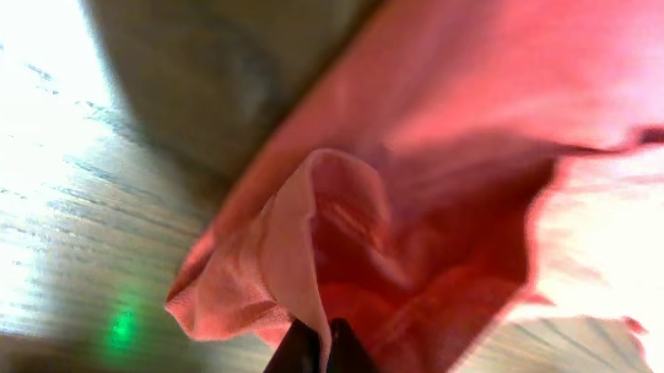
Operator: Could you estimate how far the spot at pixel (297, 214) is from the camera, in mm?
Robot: About 94 millimeters.
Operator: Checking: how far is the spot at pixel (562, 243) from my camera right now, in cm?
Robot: About 14.8 centimeters.
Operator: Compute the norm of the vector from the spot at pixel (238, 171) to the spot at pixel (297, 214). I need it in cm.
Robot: About 2.0 centimeters.
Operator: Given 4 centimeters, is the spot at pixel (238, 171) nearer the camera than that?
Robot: No.
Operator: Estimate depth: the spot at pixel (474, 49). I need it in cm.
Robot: About 9.0 centimeters.
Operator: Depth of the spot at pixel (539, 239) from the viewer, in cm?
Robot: About 14.3 centimeters.
